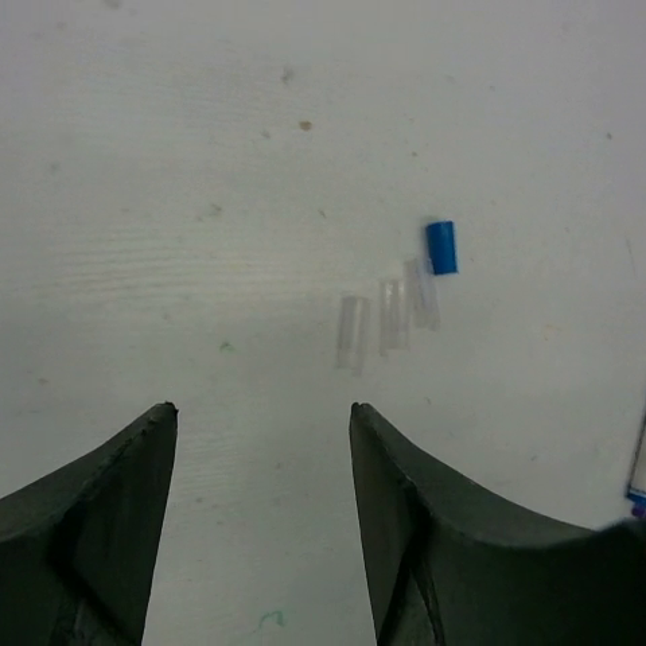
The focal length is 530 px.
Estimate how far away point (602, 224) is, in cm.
37.8
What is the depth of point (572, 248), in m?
0.365
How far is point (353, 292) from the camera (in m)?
0.294
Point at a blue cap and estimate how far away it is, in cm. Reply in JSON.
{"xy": [439, 232], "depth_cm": 30.5}
